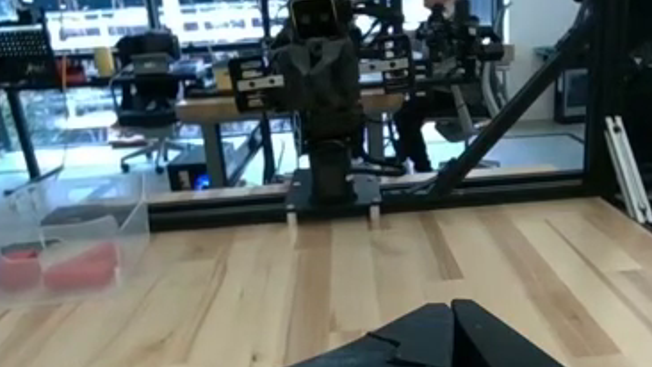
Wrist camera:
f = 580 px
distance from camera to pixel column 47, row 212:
29.7 inches
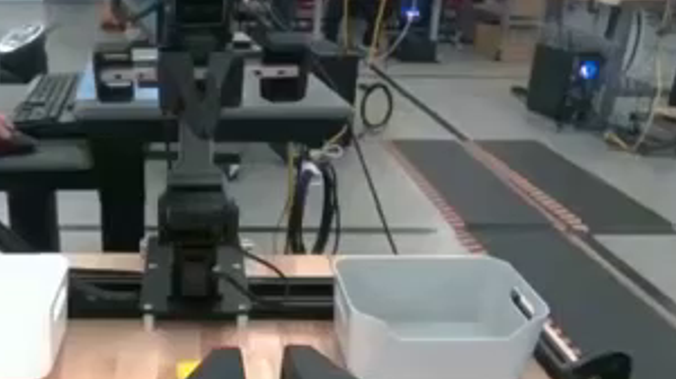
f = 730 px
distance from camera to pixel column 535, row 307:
30.4 inches
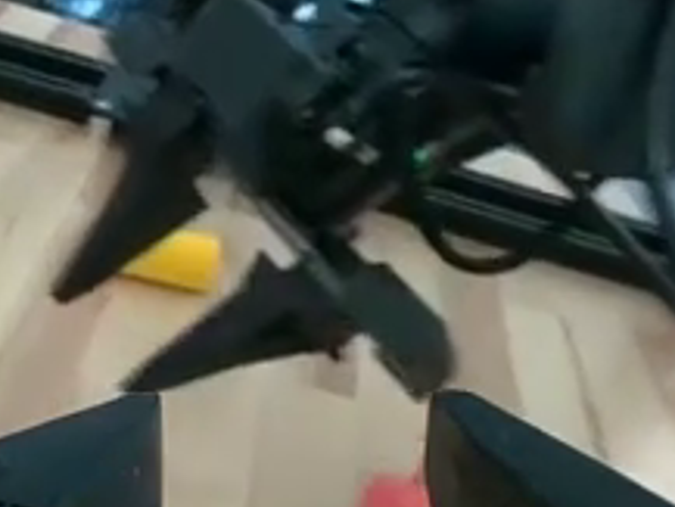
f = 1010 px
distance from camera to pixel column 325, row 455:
18.1 inches
